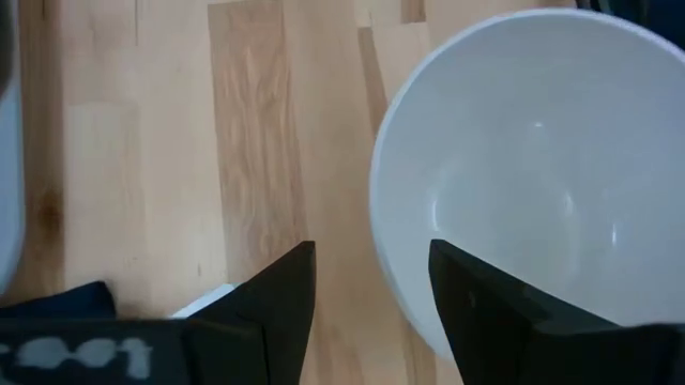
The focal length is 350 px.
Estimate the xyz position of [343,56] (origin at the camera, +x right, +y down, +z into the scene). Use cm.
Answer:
(-0.1, -8.5, 20.9)

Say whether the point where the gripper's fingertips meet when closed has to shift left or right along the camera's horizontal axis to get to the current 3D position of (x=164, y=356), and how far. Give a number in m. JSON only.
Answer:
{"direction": "left", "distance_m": 0.029}

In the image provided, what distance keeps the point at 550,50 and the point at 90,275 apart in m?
0.252

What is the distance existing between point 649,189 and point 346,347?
0.538ft

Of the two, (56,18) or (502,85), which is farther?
(56,18)

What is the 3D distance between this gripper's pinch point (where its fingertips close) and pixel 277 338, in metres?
0.050

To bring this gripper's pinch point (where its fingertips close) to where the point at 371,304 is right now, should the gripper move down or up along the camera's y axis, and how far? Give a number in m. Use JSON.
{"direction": "down", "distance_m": 0.040}

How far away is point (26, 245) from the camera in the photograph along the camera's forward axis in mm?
188

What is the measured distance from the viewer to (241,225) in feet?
0.634

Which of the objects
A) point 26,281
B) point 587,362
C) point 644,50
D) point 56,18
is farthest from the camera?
point 56,18

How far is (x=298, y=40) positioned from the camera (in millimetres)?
210

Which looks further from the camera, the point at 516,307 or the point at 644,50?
the point at 644,50

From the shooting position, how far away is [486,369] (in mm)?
74

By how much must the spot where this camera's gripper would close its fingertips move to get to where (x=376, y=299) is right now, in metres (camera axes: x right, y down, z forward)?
(0.007, 0.038, 0.080)

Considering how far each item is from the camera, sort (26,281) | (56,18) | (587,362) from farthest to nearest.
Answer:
(56,18), (26,281), (587,362)

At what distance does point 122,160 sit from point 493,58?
200mm

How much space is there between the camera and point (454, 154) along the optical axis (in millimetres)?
190

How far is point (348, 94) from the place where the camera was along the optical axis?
0.206m

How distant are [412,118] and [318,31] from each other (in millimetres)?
107

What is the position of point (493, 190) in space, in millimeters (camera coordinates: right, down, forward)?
(86, -3, 201)

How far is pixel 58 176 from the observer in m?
0.194

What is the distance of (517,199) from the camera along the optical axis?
0.200 meters

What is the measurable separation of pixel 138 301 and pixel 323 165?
12.5cm

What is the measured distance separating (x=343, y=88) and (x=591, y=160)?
13.8 cm

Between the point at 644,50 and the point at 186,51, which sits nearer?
the point at 644,50

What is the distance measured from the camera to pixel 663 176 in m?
0.151

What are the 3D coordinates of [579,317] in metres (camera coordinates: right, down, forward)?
(0.041, 0.021, 0.061)
